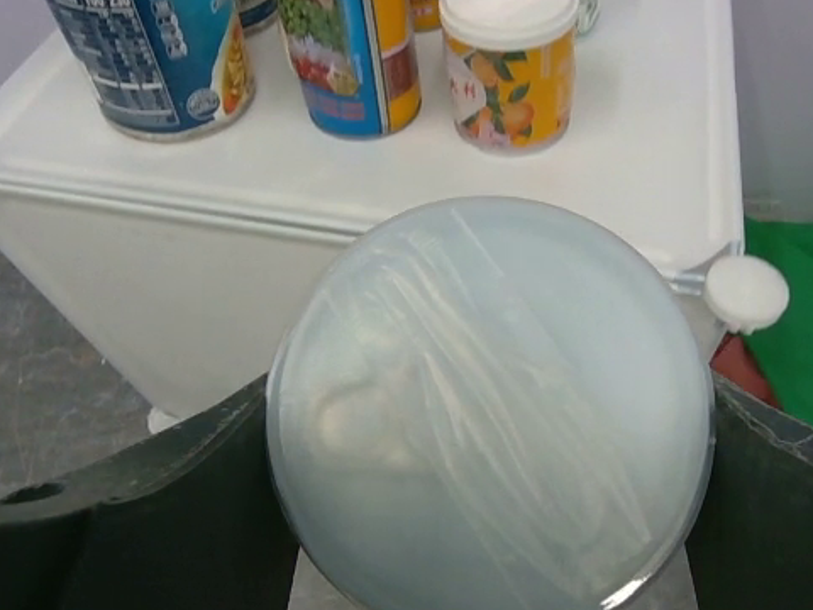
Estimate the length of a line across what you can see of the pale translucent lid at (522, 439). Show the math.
Actual size ≈ 7.3 cm
Opposite edges: (305, 310), (683, 535)
Apparent size = √((683 - 305)² + (535 - 310)²) = 440 px
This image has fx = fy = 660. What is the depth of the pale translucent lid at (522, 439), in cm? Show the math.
Depth = focal length × actual size / apparent size = 660 × 7.3 / 440 = 10.9 cm
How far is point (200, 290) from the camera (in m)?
0.37
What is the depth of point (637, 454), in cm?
10.6
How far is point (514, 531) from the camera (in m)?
0.10
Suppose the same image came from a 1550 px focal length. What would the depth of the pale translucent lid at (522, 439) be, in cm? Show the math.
Depth = focal length × actual size / apparent size = 1550 × 7.3 / 440 = 25.7 cm
